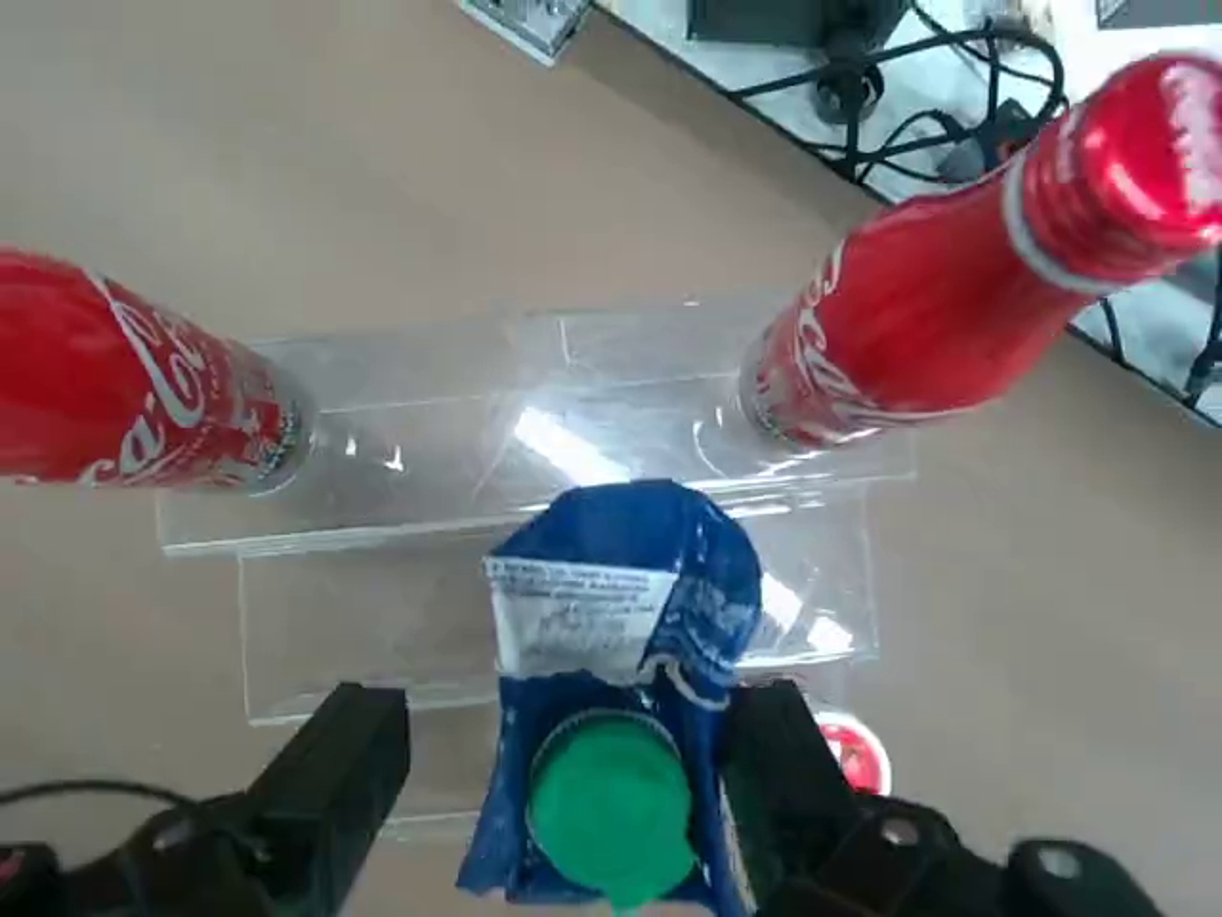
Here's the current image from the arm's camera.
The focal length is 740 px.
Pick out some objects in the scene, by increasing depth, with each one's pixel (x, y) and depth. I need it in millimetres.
1. red and white cap: [1125, 186], 100 mm
2. blue pouch: [642, 600], 140 mm
3. red Coca-Cola bottle: [932, 308], 146 mm
4. red Coca-Cola bottle: [102, 384], 155 mm
5. clear plastic shelf: [466, 425], 274 mm
6. red and white cap: [863, 759], 311 mm
7. clear plastic shelf: [417, 618], 416 mm

